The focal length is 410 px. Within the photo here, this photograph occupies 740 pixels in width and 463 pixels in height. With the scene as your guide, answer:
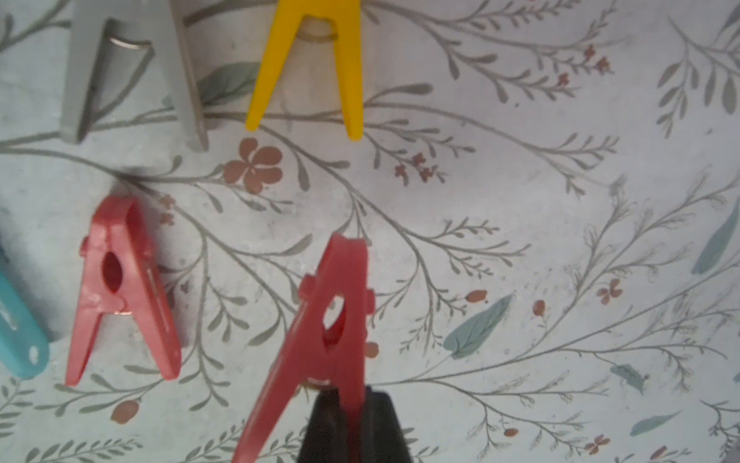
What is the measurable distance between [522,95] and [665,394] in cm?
19.2

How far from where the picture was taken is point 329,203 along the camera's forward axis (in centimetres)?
12.4

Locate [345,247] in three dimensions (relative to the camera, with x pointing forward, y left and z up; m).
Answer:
(0.089, 0.006, -0.003)

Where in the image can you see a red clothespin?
(324,327)

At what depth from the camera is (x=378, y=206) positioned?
5.07 inches

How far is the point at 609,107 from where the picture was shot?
0.437ft

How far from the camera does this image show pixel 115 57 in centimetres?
9.0

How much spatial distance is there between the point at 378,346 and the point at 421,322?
1.8 cm

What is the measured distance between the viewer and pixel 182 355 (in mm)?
137

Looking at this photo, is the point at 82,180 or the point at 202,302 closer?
the point at 82,180

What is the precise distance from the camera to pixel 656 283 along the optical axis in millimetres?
184

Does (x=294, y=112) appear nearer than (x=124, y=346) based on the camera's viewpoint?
Yes

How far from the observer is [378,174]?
124 millimetres

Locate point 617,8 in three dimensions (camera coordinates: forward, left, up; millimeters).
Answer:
(117, -73, 61)

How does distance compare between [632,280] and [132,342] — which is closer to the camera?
[132,342]

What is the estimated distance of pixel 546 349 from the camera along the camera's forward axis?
0.612ft

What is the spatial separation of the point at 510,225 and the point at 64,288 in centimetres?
14.2

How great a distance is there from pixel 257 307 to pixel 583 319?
0.136 meters
